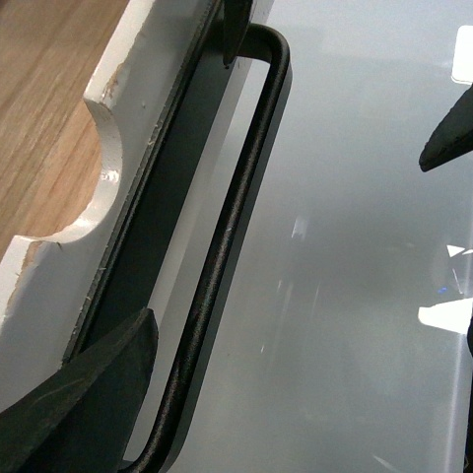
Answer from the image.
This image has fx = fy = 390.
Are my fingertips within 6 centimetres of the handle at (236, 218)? yes
